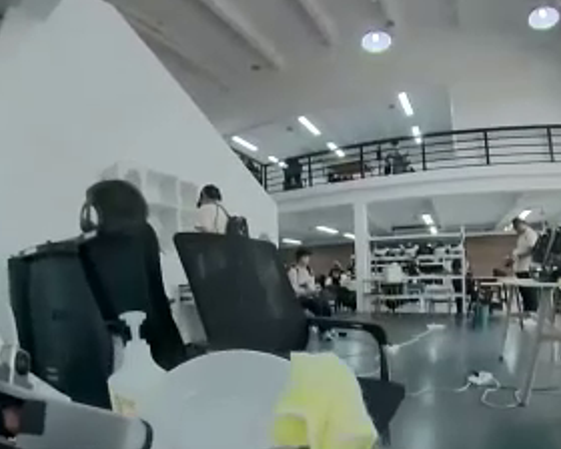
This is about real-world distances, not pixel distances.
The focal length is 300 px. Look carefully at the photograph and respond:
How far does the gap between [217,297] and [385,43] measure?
5.60m

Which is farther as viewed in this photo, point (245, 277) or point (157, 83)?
point (157, 83)

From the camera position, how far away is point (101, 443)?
13.8cm

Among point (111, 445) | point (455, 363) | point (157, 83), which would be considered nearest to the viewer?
point (111, 445)

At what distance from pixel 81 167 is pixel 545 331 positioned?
3.40 m

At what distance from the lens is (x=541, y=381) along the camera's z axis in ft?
4.78

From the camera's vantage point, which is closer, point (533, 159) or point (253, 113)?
point (533, 159)

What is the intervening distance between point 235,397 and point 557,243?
2314 millimetres

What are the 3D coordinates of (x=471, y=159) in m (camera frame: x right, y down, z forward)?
(3.634, -1.434, 5.255)

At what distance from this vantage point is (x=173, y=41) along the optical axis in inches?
223.71

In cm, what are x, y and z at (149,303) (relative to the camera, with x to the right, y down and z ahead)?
(-42.1, 23.4, 92.1)

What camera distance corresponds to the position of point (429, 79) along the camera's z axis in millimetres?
5503

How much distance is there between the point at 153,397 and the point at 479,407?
1955 mm

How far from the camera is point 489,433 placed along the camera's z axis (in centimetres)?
104.2

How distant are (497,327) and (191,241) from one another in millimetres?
4142

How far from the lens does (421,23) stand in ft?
17.13

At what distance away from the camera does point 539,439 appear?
0.87 metres

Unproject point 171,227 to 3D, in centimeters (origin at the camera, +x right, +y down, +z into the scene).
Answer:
(-109.6, 0.7, 307.0)

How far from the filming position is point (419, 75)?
218.93 inches

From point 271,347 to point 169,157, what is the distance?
2.76 meters

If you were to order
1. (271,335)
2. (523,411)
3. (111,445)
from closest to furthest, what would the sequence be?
(111,445)
(271,335)
(523,411)

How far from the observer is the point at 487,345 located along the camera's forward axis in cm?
253.3

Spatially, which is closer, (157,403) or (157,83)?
(157,403)
